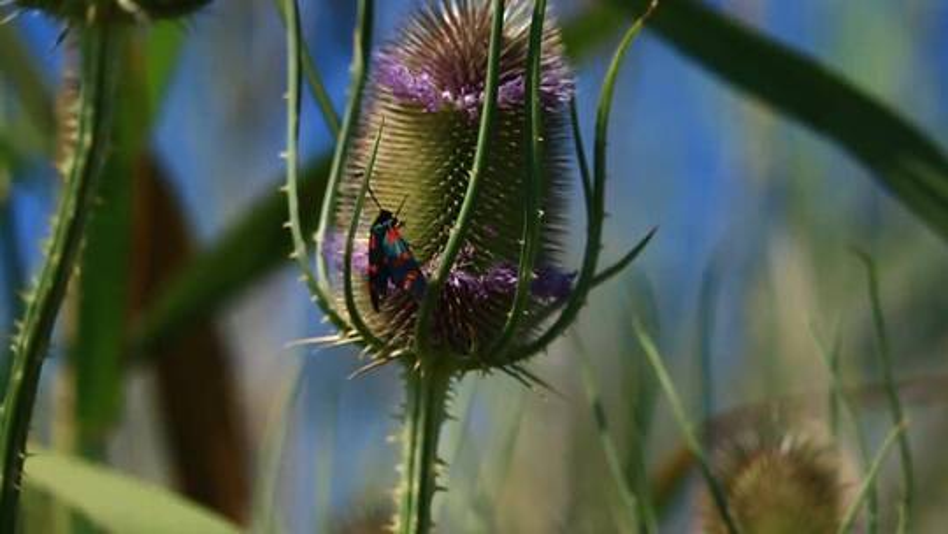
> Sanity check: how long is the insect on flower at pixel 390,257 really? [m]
Somewhere around 0.017 m.
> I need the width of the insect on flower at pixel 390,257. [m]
The insect on flower at pixel 390,257: about 0.007 m.
